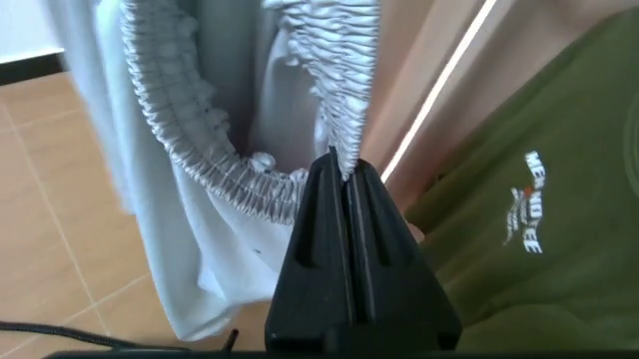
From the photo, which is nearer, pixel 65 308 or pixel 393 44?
pixel 393 44

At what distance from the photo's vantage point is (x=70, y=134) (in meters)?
1.238

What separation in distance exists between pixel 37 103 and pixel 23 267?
2.307ft

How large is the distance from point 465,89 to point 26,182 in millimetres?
1397

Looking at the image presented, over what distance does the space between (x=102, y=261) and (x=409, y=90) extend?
1.036 m

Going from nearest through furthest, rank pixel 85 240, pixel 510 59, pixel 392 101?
pixel 510 59, pixel 392 101, pixel 85 240

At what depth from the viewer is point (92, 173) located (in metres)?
1.167

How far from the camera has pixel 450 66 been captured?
593 millimetres

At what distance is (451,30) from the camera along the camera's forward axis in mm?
566

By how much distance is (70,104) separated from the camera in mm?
1310

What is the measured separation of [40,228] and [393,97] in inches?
45.88

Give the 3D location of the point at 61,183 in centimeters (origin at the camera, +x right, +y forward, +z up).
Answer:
(-90.8, 112.6, -1.3)

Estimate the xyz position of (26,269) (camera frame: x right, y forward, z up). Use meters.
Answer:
(-0.885, 0.965, -0.271)

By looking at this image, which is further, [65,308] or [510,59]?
[65,308]

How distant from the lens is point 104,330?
2.981 feet

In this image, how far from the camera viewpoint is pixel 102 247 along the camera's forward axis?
1.033 m

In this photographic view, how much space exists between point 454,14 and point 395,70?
16.1 cm

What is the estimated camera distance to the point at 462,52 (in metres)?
0.567

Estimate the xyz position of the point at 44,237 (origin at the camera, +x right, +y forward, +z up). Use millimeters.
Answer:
(-879, 1021, -184)

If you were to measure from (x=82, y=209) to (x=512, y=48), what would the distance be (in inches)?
50.94

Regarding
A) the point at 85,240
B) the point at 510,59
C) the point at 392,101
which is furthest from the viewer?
the point at 85,240

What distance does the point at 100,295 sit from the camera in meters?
0.957

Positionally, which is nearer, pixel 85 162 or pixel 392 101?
pixel 392 101
